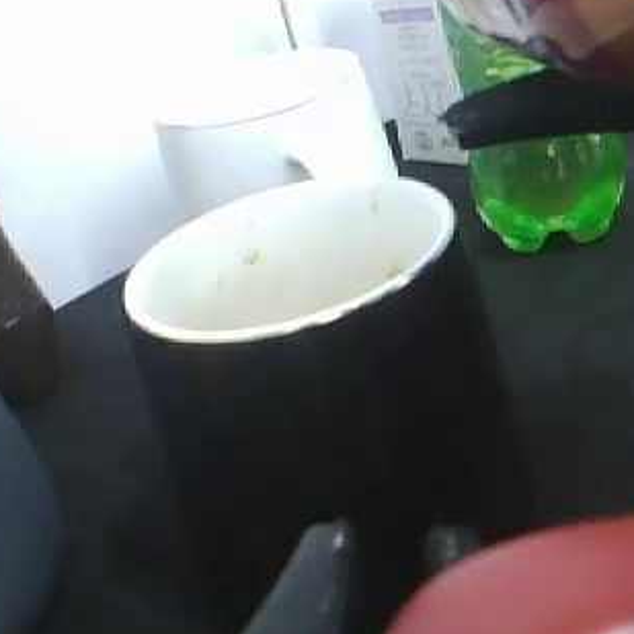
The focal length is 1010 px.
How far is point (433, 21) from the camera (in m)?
0.445
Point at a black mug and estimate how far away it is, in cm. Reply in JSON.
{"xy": [317, 358], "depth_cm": 20.0}
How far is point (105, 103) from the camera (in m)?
0.439
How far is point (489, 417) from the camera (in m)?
0.229
